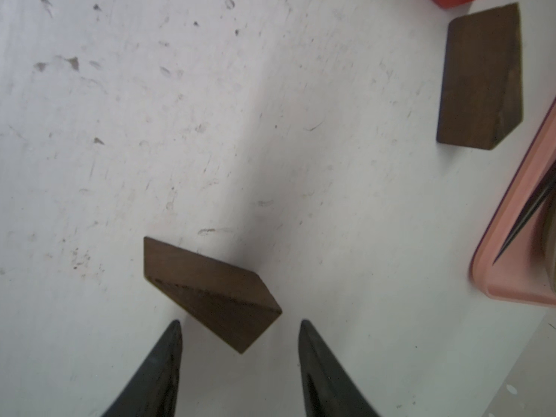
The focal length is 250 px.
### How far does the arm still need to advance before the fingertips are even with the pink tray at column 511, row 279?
approximately 123 millimeters

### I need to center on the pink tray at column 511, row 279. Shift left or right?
right

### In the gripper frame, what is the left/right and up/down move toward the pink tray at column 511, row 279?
262 millimeters right, 95 millimeters down

